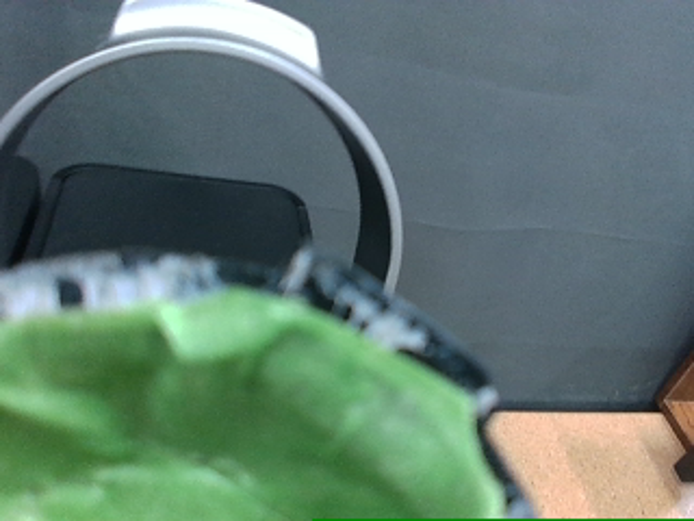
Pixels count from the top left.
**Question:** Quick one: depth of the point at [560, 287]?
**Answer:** 65.4 centimetres

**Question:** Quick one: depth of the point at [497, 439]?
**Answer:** 66.0 centimetres

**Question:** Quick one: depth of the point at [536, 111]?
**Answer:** 54.4 centimetres

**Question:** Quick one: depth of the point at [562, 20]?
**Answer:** 50.8 centimetres

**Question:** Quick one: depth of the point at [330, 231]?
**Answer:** 55.3 centimetres

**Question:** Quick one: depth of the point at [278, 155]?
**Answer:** 50.3 centimetres

